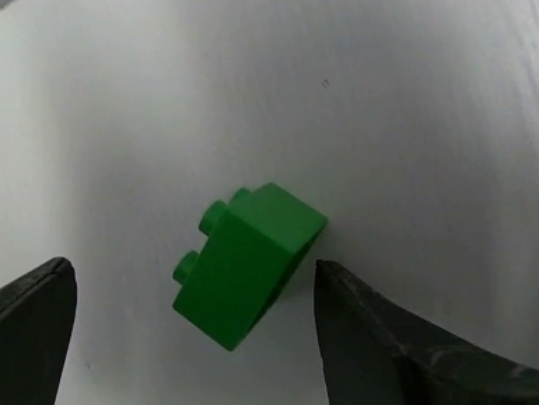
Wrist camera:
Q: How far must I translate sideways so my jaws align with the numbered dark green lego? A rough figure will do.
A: 16mm right
